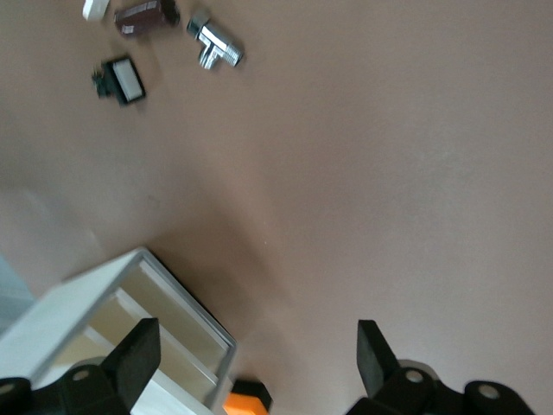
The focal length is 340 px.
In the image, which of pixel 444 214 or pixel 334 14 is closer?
pixel 334 14

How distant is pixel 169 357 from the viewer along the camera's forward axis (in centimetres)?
57.3

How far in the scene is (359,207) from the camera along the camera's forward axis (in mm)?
404

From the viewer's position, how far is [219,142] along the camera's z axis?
16.27 inches

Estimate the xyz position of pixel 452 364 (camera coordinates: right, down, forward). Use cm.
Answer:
(26.7, 23.6, 51.2)

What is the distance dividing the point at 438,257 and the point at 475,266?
0.04 m

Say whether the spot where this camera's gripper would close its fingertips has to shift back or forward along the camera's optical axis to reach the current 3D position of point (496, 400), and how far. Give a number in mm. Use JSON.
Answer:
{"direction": "back", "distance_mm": 73}

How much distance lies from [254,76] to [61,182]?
1.317 ft

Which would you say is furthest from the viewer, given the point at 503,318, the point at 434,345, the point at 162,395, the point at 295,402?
the point at 295,402

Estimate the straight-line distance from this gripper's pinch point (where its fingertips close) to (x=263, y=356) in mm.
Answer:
554

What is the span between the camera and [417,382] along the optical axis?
0.333 ft

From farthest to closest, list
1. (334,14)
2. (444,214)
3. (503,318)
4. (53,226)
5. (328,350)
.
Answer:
(53,226) > (328,350) > (503,318) > (444,214) > (334,14)

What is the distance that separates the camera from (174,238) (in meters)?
0.54

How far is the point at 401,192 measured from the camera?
1.237 feet

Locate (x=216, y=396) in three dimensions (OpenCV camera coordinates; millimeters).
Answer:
(-112, 331, 594)

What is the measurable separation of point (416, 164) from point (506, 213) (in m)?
0.11

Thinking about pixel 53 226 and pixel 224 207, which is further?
pixel 53 226

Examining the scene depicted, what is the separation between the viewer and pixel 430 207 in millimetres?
376

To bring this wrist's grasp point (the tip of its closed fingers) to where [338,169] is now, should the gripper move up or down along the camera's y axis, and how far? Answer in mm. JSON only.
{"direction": "up", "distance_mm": 110}

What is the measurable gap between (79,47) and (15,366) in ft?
1.39

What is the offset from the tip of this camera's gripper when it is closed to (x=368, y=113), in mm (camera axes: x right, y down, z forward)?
(101, -161, 175)

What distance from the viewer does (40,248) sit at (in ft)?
2.28

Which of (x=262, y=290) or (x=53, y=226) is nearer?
(x=262, y=290)

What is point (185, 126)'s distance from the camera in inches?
16.35

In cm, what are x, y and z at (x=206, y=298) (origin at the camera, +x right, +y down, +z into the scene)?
(-13.4, 16.1, 61.4)

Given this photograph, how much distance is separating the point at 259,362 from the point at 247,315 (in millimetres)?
151

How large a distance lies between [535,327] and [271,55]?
46.1 cm
